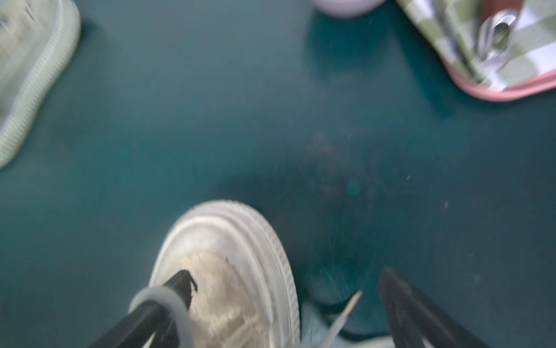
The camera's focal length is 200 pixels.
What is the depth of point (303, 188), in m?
0.17
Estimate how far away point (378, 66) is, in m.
0.19
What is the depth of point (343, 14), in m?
0.19
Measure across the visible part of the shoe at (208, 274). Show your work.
Physical size ~ 10.1 cm
Edges: (151, 274), (292, 274)
Size in the image = 292 - 151 = 141 px
